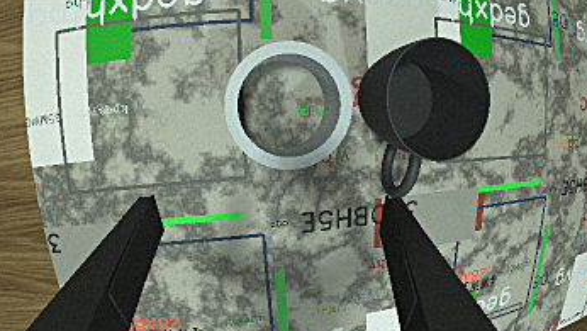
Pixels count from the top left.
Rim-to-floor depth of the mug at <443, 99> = 0.077 meters
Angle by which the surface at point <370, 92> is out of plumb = 6 degrees
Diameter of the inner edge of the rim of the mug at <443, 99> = 0.090 meters
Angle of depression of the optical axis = 76 degrees
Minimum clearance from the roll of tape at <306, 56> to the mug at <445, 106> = 0.015 meters
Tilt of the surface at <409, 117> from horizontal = 0 degrees
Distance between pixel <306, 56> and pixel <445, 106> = 0.142 meters
